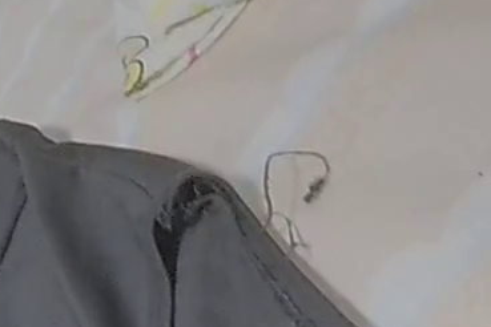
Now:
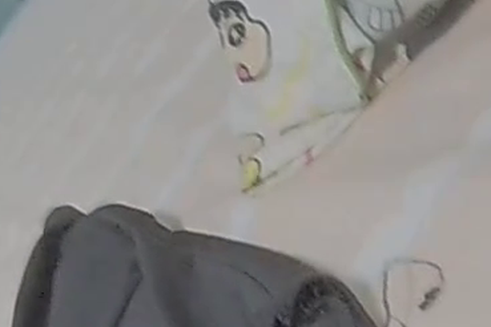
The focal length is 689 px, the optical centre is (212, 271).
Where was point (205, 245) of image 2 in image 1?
[90, 155]
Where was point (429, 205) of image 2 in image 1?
[314, 94]
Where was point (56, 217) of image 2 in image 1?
out of view
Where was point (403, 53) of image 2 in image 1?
out of view
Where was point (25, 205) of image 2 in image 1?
out of view
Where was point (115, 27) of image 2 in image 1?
out of view
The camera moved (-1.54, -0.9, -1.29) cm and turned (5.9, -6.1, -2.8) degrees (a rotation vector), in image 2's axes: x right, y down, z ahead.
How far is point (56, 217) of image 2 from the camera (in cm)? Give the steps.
In image 1: out of view, so can't triangulate
Estimated depth ≈ 40.6 cm
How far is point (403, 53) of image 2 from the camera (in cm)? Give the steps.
In image 1: out of view, so can't triangulate
Estimated depth ≈ 25.6 cm
